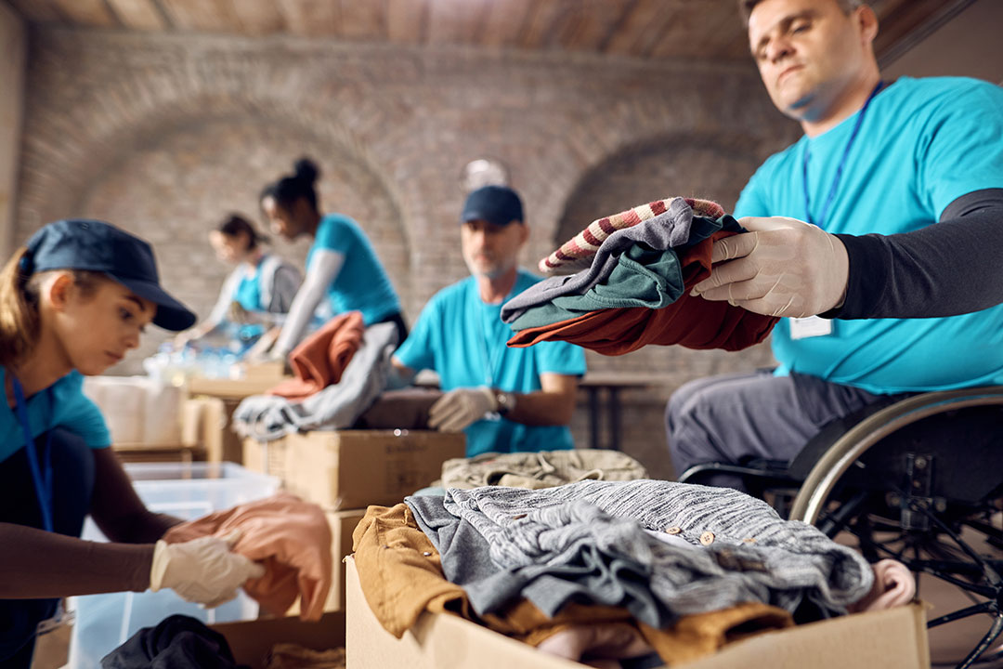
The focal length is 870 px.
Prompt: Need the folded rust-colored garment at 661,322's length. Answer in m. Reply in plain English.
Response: Taking its longest dimension, the folded rust-colored garment at 661,322 measures about 0.32m.

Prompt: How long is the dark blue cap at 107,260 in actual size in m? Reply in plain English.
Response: Measured end to end, the dark blue cap at 107,260 is approximately 0.29m.

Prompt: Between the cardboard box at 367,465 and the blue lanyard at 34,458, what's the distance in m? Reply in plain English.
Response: As the crow flies, the cardboard box at 367,465 to the blue lanyard at 34,458 is 0.57m.

